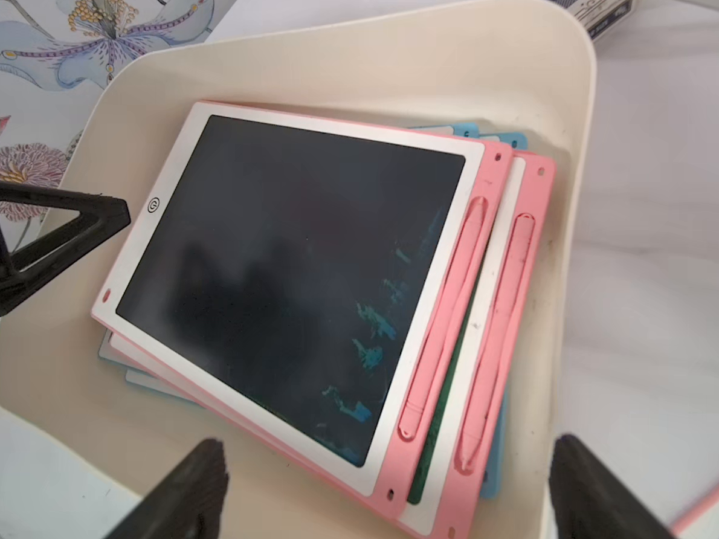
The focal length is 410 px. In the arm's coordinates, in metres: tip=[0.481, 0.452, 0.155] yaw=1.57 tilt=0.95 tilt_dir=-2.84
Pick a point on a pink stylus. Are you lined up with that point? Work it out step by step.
Pink stylus: pixel (524, 225)
Spot straight below the gripper: (476, 456)
Error right in the picture ≈ 0.035 m
Error up in the picture ≈ 0.101 m
Picture right, in the arm's axes = (cos(yaw), sin(yaw)) = (cos(1.57), sin(1.57)) = (0.001, 1.000)
Picture up, in the arm's axes = (-sin(yaw), cos(yaw)) = (-1.000, 0.001)
Move = error right × picture right + error up × picture up = 0.035 × (0.001, 1.000) + 0.101 × (-1.000, 0.001) = (-0.101, 0.035) m
Goal = tip + move = (0.481, 0.452) + (-0.101, 0.035) = (0.380, 0.487) m
Length of the move = √((-0.101)² + 0.035²) = 0.107 m
Lined up (within 0.02 m)? 0.107 ≥ 0.02, so no
